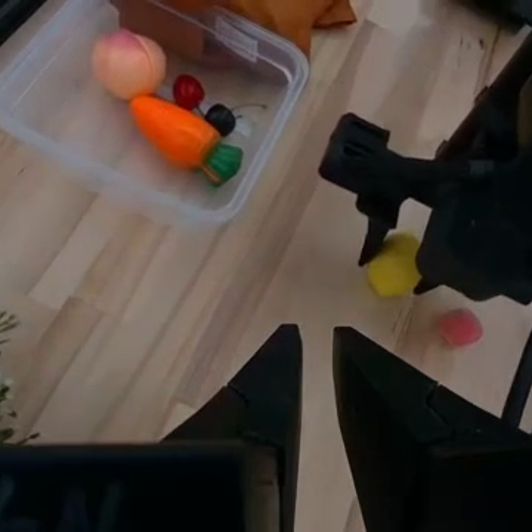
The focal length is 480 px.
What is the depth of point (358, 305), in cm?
36.8
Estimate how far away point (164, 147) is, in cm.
34.4
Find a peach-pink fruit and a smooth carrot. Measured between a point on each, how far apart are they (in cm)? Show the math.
Peach-pink fruit: at (127, 65), depth ≈ 34.2 cm
Smooth carrot: at (181, 133), depth ≈ 33.9 cm
Difference in the image plane ≈ 6.4 cm
Depth difference = 34.2 - 33.9 = 0.3 cm
Distance = √(difference in the image plane² + depth difference²) = √(6.4² + 0.3²) = 6.4 cm
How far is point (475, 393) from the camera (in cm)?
36.5
